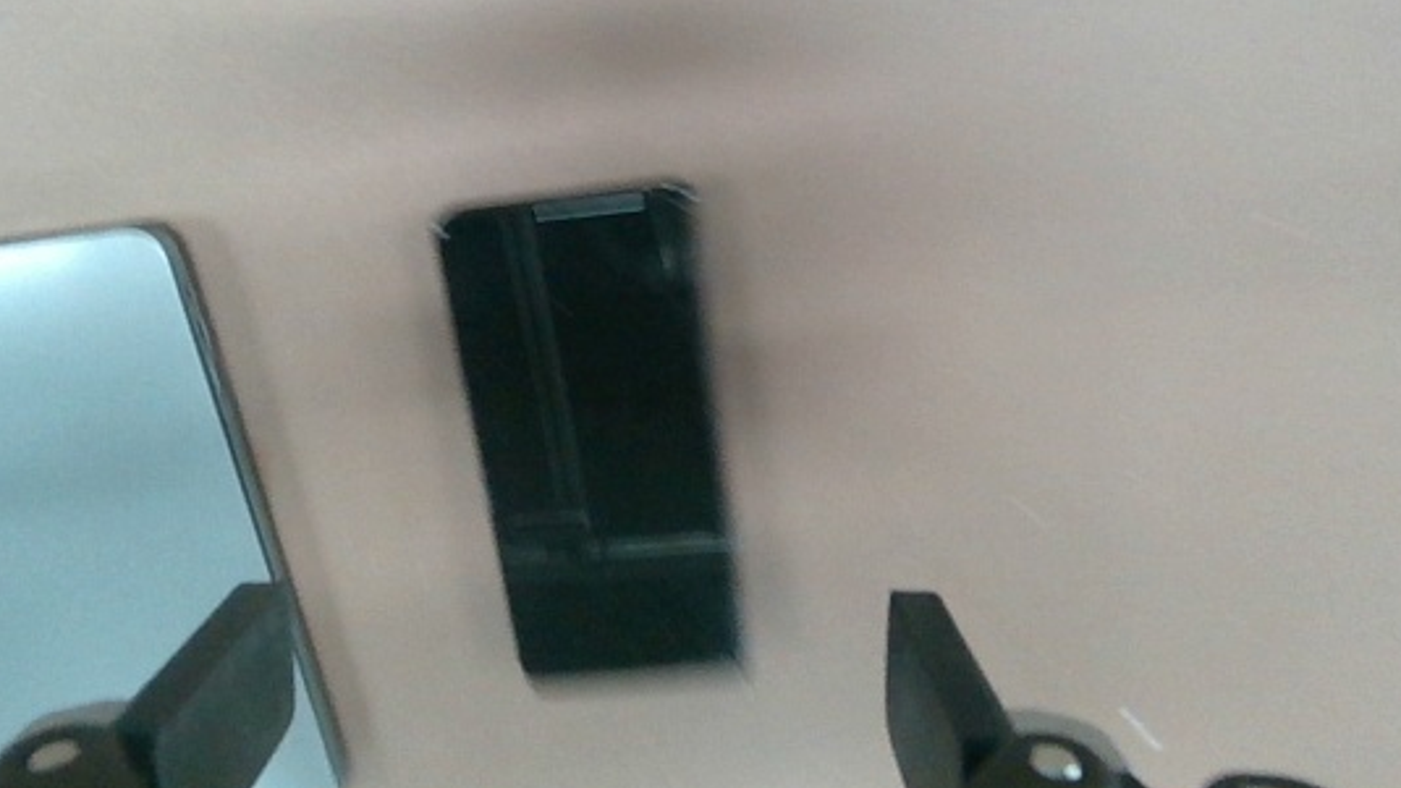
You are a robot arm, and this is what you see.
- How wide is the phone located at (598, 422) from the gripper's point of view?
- roughly 6.9 cm
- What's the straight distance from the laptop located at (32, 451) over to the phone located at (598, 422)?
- 16.8 cm
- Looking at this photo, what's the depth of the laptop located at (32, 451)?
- I'd say 29.8 cm.
